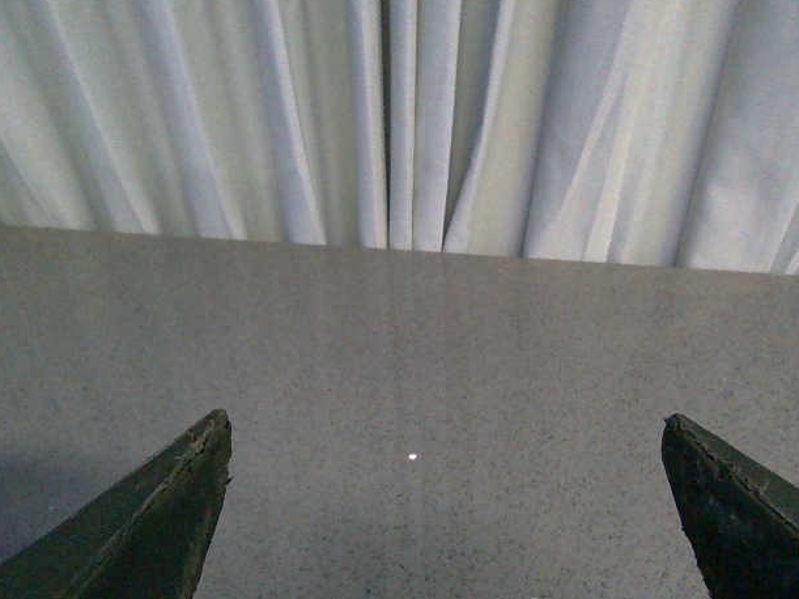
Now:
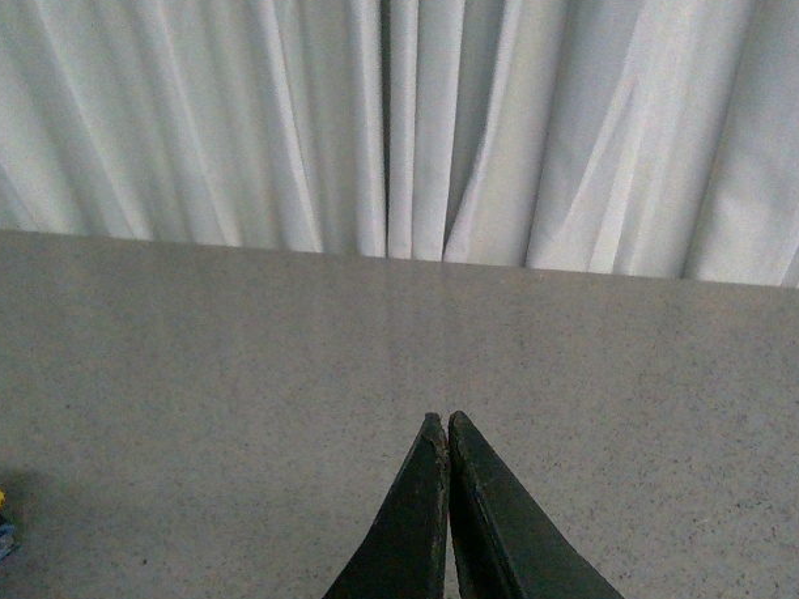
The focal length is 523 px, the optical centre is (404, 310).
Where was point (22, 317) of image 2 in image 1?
[37, 306]
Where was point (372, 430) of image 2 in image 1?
[375, 408]
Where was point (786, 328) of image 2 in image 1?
[773, 312]
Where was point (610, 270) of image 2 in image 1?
[604, 258]
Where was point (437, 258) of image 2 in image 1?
[437, 249]
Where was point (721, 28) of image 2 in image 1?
[707, 23]
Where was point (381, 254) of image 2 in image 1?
[382, 246]
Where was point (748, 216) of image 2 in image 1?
[736, 205]
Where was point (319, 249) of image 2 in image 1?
[323, 241]
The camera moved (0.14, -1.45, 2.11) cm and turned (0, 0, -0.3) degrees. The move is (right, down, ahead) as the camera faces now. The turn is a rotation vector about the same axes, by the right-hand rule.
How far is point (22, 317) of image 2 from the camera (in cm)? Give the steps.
Match in image 1: (37, 306)
Lens distortion: small
With the camera's turn undone = (37, 306) rotated by (0, 0, 0.3) degrees = (37, 304)
Shift in x = 37 − 22 = 15 px
Pixels from centre = 37 − 404 = -367 px
Depth = (focal length × move right − pixels from centre × move ahead) / shift = (523 × 0.14 − (-367) × 2.11) / 15 = (73.22 − (-774.37)) / 15 = 847.59 / 15 = 56.5 cm
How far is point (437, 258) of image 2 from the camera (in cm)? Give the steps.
Match in image 1: (437, 249)
Lens distortion: small
With the camera's turn undone = (437, 249) rotated by (0, 0, 0.3) degrees = (437, 249)
Shift in y = 249 − 258 = -9 px, too small to triangulate
Depth by eye ≈ 66.9 cm
